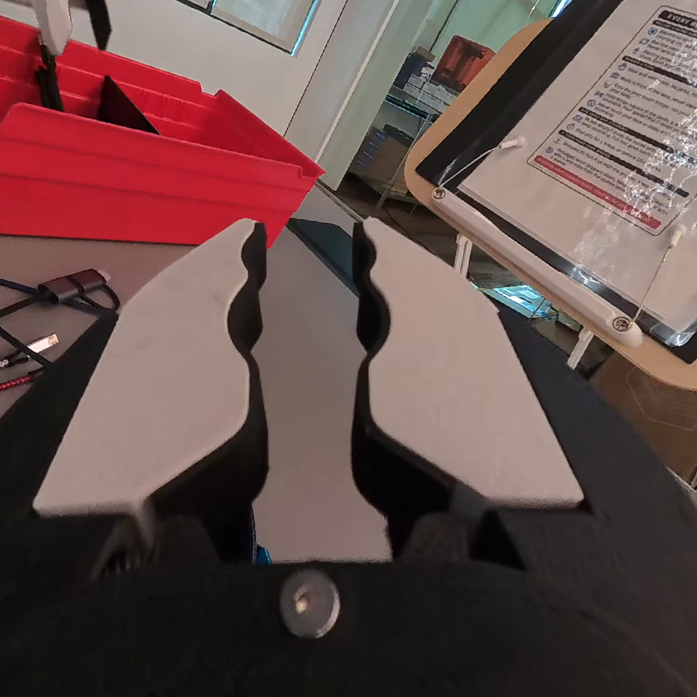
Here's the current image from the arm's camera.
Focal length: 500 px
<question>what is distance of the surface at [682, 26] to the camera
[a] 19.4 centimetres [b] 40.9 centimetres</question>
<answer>b</answer>
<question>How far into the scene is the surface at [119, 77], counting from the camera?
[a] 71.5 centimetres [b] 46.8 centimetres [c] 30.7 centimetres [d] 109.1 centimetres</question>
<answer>b</answer>
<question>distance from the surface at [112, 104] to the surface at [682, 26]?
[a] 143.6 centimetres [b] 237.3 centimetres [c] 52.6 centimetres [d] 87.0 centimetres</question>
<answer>c</answer>
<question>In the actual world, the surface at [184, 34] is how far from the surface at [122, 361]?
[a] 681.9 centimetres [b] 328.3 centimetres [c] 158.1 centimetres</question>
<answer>b</answer>
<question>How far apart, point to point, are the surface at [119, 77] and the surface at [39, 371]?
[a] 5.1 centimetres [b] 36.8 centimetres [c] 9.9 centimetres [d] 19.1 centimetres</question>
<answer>b</answer>
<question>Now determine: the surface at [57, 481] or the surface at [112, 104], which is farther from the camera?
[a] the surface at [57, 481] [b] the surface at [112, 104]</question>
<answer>b</answer>
